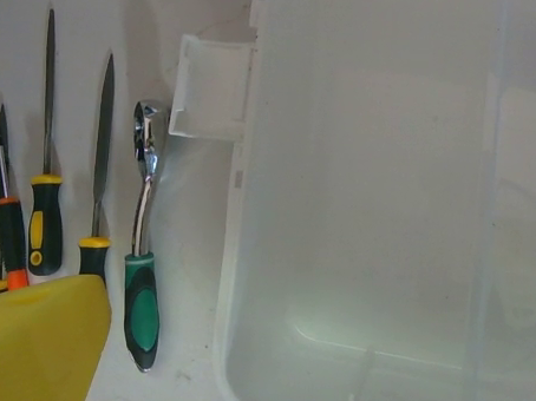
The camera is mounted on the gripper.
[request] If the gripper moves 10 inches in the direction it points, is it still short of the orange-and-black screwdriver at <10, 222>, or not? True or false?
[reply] false
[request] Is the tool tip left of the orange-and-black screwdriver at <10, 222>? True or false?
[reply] false
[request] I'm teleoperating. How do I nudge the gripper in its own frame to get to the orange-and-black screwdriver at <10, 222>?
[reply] left 8.1 inches, down 4.2 inches, forward 6.4 inches
